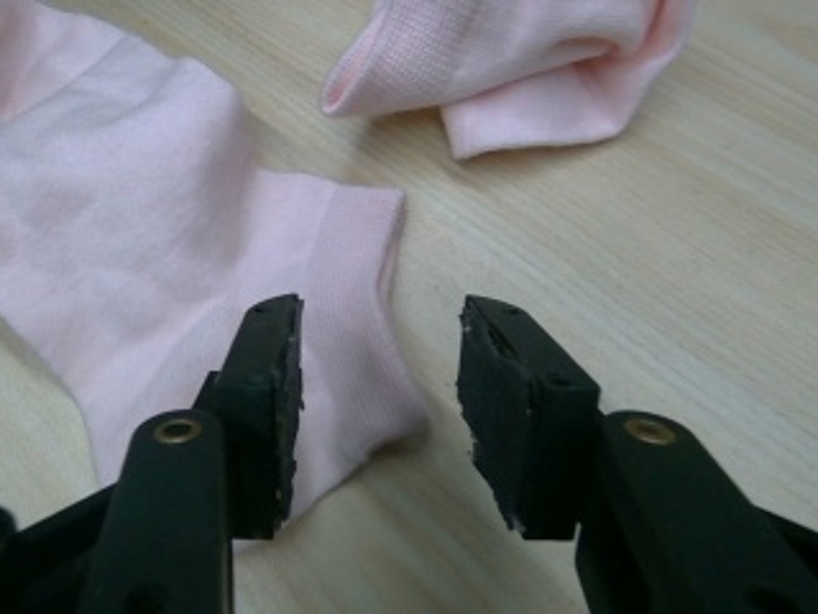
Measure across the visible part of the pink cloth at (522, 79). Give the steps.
Real size ≈ 8.2 cm
Edge pixels: (328, 79), (653, 79)
Apparent size = 653 - 328 = 325 px
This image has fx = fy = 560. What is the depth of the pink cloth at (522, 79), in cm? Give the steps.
Depth = focal length × real size / apparent size = 560 × 8.2 / 325 = 14.1 cm
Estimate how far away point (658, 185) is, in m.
0.141
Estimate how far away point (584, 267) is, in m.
0.134
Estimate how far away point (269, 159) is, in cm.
15.5
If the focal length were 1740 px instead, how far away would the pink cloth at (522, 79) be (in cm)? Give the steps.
Depth = focal length × real size / apparent size = 1740 × 8.2 / 325 = 43.9 cm
